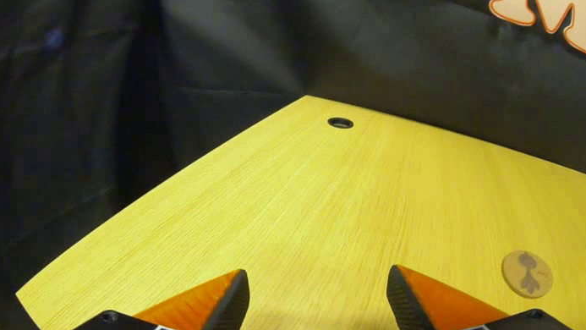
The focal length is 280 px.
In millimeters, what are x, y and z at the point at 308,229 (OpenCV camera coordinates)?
(15, 76, 273)

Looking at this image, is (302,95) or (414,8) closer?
(414,8)

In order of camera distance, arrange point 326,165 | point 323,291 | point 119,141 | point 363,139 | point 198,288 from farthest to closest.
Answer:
1. point 119,141
2. point 363,139
3. point 326,165
4. point 323,291
5. point 198,288

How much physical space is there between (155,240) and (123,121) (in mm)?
499

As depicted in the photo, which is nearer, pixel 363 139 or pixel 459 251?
pixel 459 251

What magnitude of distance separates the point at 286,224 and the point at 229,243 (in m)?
0.06

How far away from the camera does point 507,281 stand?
0.632ft

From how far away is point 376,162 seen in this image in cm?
40.6

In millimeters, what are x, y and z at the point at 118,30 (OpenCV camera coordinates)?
(-421, -348, 463)

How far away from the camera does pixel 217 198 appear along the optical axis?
0.31 meters

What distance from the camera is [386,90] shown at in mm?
567

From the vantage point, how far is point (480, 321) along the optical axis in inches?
2.68

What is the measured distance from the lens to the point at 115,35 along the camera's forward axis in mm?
461

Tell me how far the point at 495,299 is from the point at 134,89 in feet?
2.67

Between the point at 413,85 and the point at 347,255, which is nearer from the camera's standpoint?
the point at 347,255

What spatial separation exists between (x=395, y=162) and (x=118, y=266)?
16.02 inches

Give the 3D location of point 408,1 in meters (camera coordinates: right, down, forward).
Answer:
(0.229, -0.389, 0.428)

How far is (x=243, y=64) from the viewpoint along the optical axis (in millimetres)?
596

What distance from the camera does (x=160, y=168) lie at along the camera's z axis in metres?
0.74

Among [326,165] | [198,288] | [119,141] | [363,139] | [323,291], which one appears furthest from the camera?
[119,141]

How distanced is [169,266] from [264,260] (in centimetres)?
9.0

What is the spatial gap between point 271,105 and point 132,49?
0.40 m

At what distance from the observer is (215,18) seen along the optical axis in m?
0.54
